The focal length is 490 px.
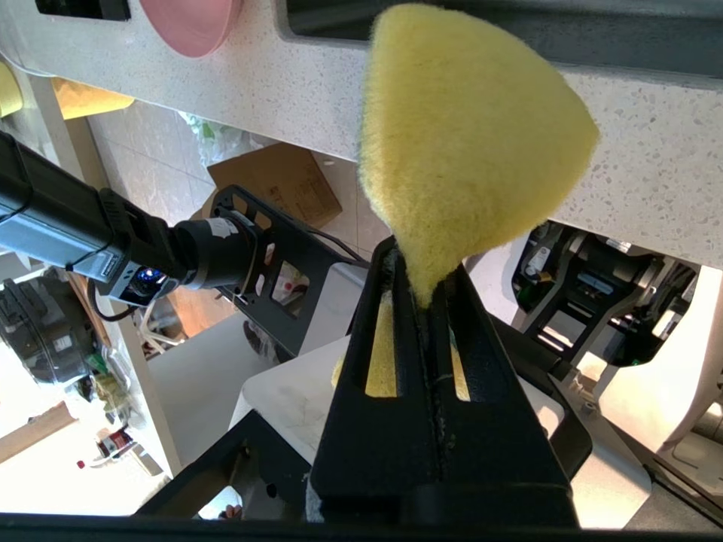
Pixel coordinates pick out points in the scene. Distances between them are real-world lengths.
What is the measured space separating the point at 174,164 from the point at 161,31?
206.3 cm

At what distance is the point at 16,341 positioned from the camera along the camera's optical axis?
1.32 m

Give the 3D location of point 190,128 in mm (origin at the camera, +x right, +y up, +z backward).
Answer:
(-753, 628, -2145)

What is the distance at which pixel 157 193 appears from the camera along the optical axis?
2689 mm

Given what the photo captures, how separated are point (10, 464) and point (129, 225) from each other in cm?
347.3

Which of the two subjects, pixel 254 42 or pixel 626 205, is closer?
pixel 626 205

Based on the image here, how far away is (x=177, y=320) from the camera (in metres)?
3.62

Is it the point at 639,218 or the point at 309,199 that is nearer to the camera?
the point at 639,218

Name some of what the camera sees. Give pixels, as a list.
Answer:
- sponge (464,135)

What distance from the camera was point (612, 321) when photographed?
3.608ft

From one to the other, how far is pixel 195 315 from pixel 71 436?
1.13 m

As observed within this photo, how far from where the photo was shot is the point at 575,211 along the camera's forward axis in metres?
0.33

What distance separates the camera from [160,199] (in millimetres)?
2696

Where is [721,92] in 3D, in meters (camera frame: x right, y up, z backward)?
(0.186, 0.092, -0.247)

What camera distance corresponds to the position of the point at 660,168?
28.0cm

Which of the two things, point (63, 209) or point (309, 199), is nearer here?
point (63, 209)

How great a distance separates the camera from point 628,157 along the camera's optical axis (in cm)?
28.9

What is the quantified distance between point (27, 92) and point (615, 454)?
1.21 meters
